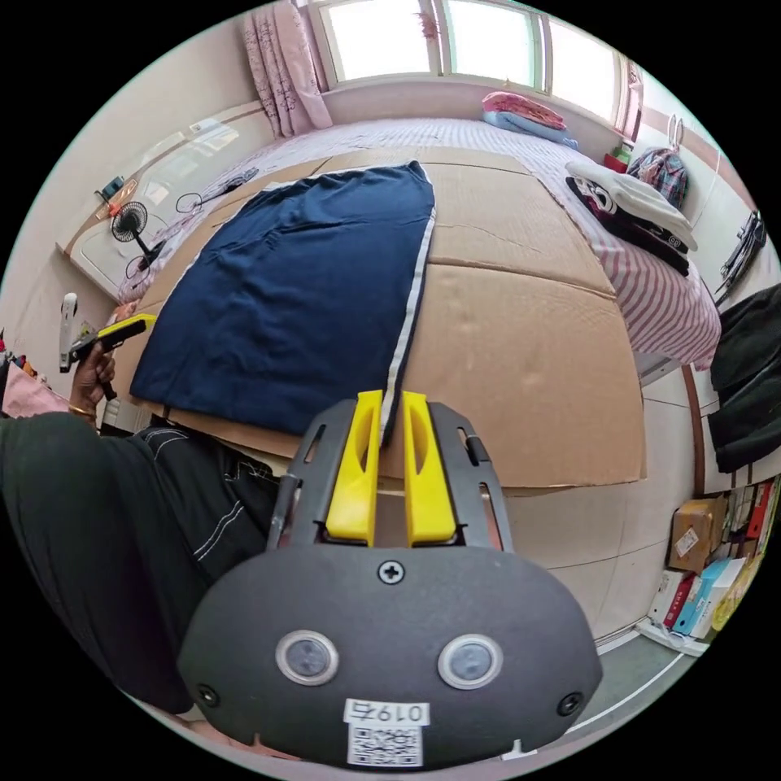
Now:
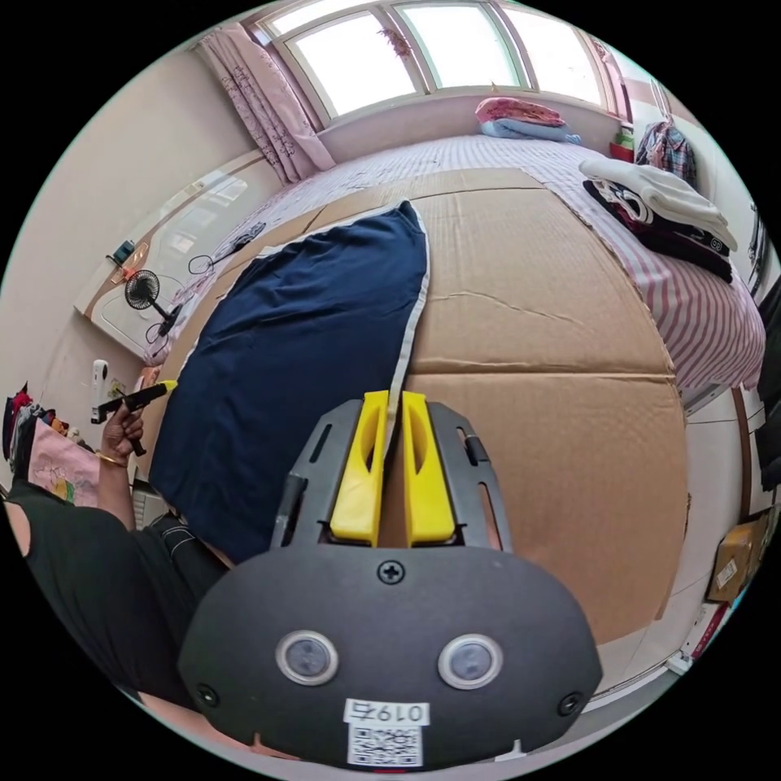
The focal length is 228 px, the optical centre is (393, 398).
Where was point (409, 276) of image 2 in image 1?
[421, 206]
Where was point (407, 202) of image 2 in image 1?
[416, 162]
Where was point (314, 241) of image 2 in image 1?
[329, 178]
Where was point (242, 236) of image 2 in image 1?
[235, 179]
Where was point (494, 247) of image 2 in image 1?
[486, 203]
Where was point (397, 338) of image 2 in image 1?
[416, 236]
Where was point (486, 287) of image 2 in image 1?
[479, 224]
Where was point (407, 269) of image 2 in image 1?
[418, 203]
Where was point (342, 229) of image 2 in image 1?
[356, 172]
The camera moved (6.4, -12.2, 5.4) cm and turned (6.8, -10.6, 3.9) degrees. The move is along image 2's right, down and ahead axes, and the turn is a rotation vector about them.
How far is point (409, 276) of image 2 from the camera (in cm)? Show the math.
Same point in image 1: (421, 206)
Lens distortion: too large to triangulate
Estimated depth: about 26.9 cm
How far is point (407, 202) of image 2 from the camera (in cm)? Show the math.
Same point in image 1: (416, 162)
Lens distortion: too large to triangulate
Estimated depth: about 36.1 cm
